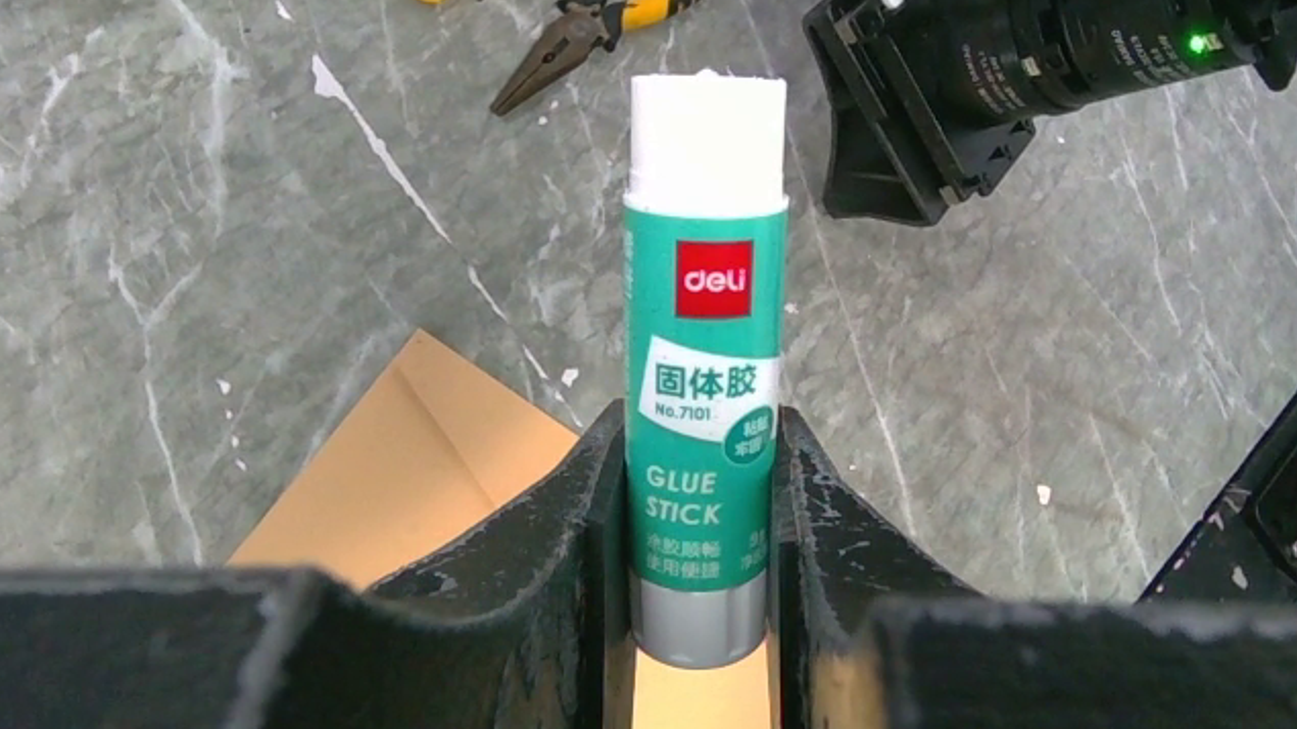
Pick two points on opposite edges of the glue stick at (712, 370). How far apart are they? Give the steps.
True size ≈ 1.7 cm
Opposite edges: (628, 370), (777, 370)
Size in the image = 777 − 628 = 149 px
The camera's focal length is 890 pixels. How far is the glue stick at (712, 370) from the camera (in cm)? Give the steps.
Distance from the camera = focal length × true size / size in the image = 890 × 1.7 / 149 = 10.2 cm
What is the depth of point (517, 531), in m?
0.09
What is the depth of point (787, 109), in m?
0.46
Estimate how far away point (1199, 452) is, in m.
0.49
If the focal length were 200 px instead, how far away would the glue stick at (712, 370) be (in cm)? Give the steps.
Distance from the camera = focal length × true size / size in the image = 200 × 1.7 / 149 = 2.3 cm
